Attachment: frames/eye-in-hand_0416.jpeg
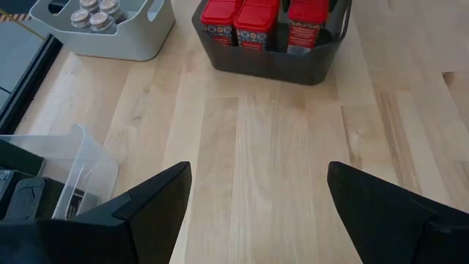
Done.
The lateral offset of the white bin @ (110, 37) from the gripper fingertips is 0.205 metres left.
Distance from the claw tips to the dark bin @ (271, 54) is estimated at 0.237 metres.
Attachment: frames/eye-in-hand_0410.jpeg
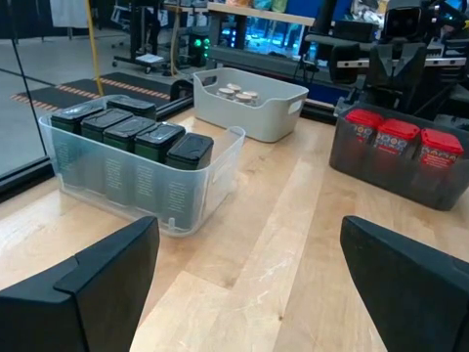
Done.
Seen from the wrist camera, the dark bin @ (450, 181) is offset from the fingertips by 0.291 metres right.
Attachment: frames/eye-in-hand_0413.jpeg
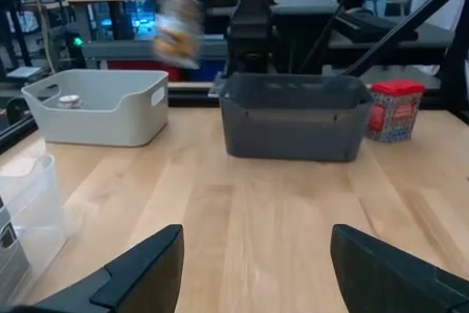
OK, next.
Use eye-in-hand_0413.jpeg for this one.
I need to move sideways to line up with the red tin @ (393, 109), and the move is 0.224 metres right.
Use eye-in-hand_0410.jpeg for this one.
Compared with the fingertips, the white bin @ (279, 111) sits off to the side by 0.091 metres right.
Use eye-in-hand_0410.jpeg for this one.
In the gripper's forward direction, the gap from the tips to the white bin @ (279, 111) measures 0.438 metres.
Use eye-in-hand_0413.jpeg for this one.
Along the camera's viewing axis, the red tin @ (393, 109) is 0.469 metres out.
